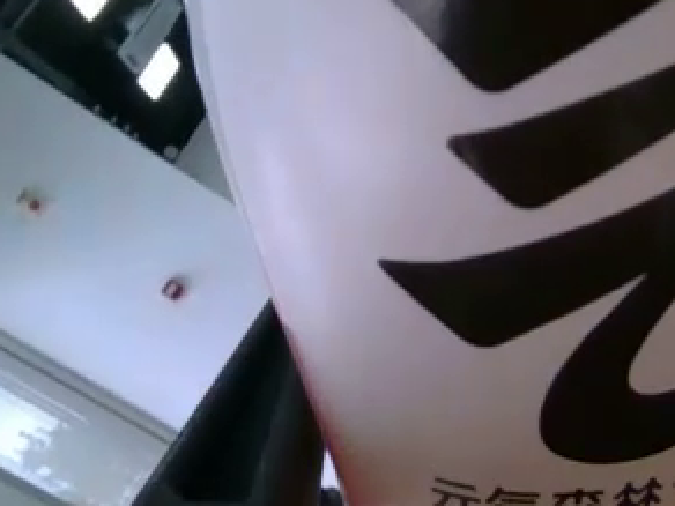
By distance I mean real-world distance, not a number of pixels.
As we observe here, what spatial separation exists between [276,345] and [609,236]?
0.180 ft

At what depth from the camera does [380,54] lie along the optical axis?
0.058m

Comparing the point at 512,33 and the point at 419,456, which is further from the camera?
the point at 419,456

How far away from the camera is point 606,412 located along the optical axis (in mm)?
70

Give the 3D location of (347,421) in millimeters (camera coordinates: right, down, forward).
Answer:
(1, 19, 83)

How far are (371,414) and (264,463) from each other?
1.5 cm

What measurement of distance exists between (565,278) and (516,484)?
0.086 ft

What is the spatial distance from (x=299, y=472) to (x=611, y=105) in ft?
0.192

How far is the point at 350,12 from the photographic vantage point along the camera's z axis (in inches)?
2.27

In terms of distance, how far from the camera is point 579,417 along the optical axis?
0.071 m

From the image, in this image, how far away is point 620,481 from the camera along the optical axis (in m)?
0.075

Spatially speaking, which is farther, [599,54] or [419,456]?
[419,456]

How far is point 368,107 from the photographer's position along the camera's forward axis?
0.061 m

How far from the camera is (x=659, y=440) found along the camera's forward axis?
0.072m

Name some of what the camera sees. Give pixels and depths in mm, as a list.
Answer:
- bottle [569,234]: 61 mm

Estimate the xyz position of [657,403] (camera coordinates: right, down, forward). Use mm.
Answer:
(31, 15, 70)

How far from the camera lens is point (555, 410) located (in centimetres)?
7.1
